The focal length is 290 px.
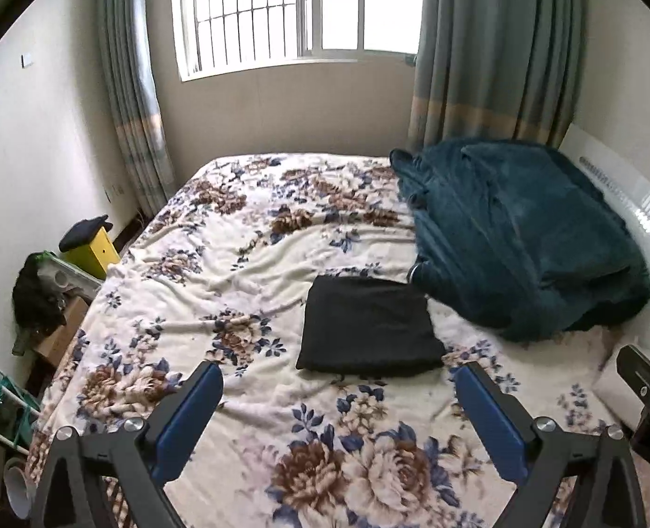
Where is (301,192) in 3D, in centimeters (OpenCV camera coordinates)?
(-9.3, -27.8, 108.7)

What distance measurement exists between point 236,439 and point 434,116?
1490mm

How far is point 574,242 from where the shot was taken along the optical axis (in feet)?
1.76

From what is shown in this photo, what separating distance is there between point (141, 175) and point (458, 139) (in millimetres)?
1990

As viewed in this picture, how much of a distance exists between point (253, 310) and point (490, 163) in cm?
92.3

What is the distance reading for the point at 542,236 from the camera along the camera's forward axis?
601 mm

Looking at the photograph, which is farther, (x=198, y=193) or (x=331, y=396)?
(x=198, y=193)

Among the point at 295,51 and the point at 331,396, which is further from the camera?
the point at 295,51

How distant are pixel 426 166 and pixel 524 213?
1.511ft

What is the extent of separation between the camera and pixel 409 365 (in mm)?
564

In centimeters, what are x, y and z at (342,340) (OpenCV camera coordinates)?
(3.7, 16.6, 60.8)

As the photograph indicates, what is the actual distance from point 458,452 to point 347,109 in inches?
60.15

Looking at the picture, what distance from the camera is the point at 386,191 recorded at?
1.08m

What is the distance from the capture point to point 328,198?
1.05m

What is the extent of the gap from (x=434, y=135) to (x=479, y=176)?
53.8cm

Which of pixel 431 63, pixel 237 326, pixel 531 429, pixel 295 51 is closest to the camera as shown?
pixel 531 429

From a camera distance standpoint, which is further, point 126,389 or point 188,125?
point 188,125

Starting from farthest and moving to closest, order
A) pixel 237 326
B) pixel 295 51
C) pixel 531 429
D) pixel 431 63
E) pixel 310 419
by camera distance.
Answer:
pixel 295 51 → pixel 431 63 → pixel 237 326 → pixel 310 419 → pixel 531 429

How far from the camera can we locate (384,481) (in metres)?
0.41

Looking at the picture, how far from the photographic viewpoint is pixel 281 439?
0.47 metres

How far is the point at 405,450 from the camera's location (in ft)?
1.48

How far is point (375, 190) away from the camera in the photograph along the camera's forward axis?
108.7 centimetres

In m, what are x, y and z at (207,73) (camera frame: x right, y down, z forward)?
(-0.713, -1.158, 1.340)
